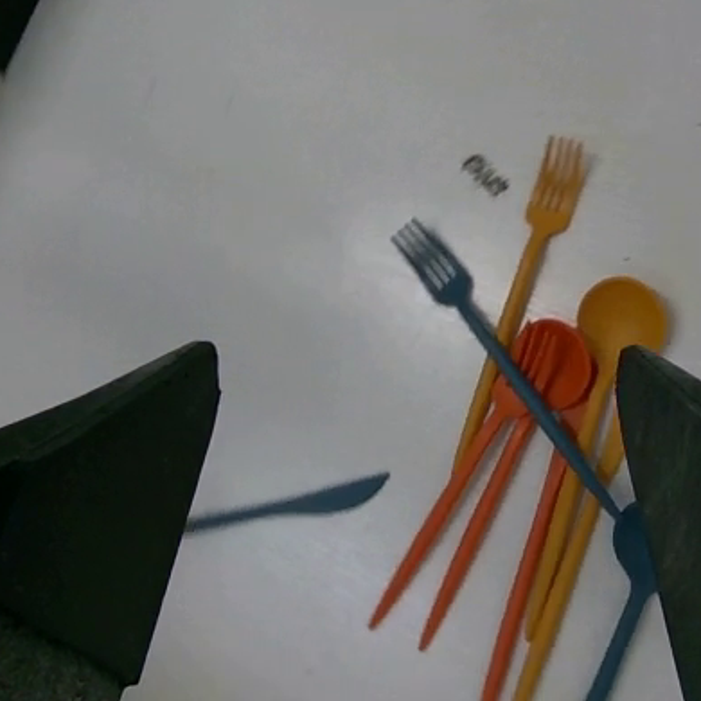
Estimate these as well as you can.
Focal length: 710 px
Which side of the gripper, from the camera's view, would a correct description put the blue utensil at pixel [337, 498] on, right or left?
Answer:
left
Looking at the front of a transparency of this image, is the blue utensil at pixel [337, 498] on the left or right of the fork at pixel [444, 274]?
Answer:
left
